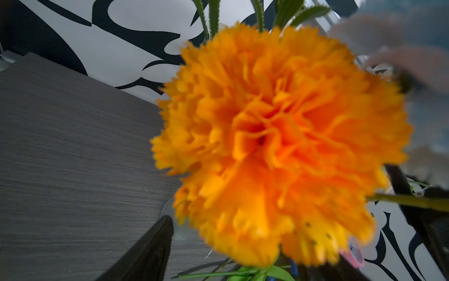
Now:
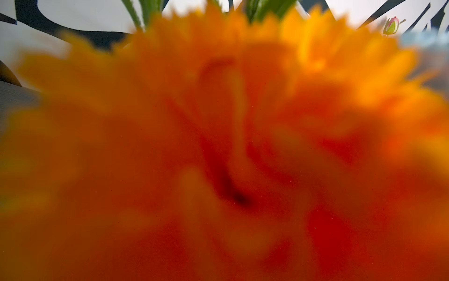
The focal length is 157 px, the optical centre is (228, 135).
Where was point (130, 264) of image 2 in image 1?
on the gripper
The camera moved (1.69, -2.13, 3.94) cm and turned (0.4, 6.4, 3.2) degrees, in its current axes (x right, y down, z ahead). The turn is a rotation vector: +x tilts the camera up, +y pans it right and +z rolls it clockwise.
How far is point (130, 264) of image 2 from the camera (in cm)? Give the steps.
In image 1: it moves with the camera, so can't triangulate
Depth by eye ≈ 4.0 cm
